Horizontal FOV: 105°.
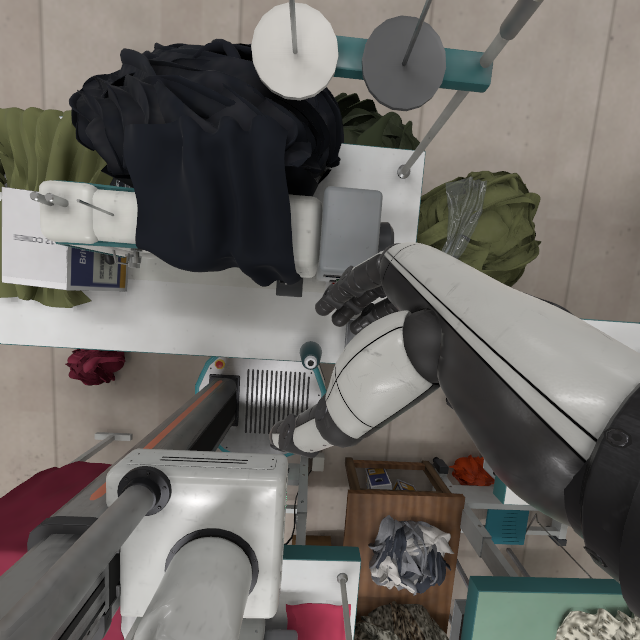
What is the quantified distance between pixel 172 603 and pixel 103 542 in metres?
0.140

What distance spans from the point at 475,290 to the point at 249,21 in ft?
6.349

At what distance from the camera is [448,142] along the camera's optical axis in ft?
4.337

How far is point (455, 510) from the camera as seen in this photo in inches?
47.05

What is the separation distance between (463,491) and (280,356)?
4.579 ft

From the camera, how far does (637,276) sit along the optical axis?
4.700 ft

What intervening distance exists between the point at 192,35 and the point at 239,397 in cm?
183.2

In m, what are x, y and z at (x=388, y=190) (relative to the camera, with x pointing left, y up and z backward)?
(-0.170, 0.322, -0.602)

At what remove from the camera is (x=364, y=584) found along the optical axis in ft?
3.994

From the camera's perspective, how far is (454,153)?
4.359 feet

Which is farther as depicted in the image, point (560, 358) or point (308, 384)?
point (308, 384)

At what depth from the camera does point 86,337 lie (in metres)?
0.611

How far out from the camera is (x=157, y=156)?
1.091 feet

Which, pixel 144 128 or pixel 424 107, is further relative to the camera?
pixel 424 107

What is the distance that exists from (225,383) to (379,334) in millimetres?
1088

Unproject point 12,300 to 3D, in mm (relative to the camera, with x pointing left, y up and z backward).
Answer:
(757, 48, -597)

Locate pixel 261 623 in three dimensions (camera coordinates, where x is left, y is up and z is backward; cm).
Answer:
(16.5, -85.5, -68.2)

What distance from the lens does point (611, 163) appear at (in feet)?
4.473

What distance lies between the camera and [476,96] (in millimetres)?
1304

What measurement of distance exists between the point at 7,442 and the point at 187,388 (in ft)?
3.544

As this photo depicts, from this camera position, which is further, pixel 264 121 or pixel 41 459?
pixel 41 459

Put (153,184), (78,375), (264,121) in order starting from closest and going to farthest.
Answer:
(264,121)
(153,184)
(78,375)

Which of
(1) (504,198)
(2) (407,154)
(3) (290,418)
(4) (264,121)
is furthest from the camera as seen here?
(1) (504,198)
